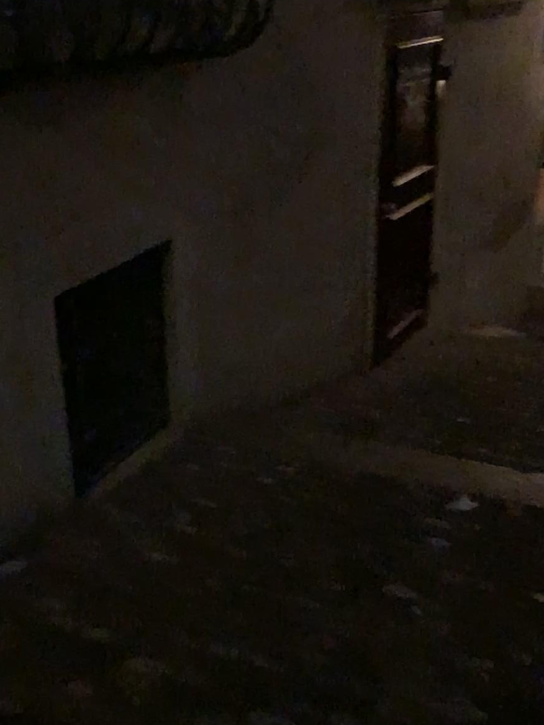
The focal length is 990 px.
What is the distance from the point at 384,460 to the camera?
149 inches

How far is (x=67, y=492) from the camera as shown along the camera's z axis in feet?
10.6

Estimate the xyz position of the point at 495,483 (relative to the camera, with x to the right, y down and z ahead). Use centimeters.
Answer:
(81, 44, 355)

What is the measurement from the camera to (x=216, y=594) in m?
2.63

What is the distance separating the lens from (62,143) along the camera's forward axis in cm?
291

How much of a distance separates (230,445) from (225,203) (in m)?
0.99

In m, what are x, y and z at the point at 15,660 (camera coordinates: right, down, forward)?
(-0.58, 0.67, 2.22)

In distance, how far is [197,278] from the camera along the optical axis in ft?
13.0

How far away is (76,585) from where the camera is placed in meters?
2.63

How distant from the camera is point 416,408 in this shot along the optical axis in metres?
4.58

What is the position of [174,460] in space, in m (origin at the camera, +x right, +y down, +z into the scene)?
(-0.36, 0.36, 3.69)

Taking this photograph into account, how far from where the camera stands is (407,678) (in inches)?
88.9

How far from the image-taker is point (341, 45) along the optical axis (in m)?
4.93
